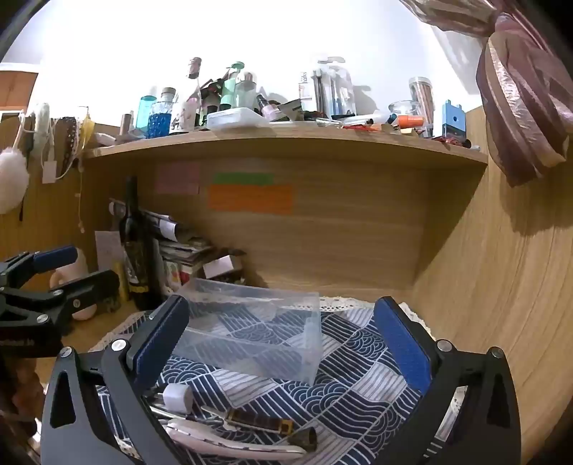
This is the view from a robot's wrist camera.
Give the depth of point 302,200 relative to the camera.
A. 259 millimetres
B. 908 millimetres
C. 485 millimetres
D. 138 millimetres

C

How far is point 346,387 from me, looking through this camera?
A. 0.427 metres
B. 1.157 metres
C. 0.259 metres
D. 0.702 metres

C

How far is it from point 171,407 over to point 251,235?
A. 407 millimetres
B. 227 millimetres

A

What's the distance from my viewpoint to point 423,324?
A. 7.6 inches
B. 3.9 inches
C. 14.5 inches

C

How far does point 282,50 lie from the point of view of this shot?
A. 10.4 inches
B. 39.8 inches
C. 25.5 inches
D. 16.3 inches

D

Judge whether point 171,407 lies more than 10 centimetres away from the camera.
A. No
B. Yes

B

